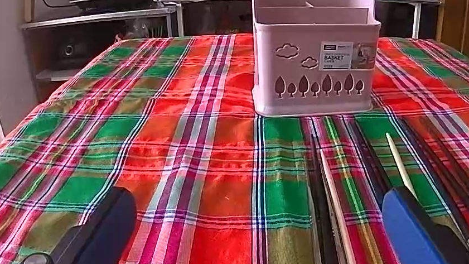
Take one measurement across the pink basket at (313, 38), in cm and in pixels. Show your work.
Actual size ~ 14.1 cm
Edge pixels: (255, 52), (376, 51)
Size in the image = sqrt((376 - 255)**2 + (52 - 51)**2) = 121 px
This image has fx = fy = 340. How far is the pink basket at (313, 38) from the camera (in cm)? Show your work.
Distance from the camera = focal length * actual size / size in the image = 340 * 14.1 / 121 = 39.6 cm
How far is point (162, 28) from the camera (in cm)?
135.7
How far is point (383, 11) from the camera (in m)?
1.670
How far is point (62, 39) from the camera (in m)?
1.396
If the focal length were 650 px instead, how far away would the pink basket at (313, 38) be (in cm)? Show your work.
Distance from the camera = focal length * actual size / size in the image = 650 * 14.1 / 121 = 75.7 cm
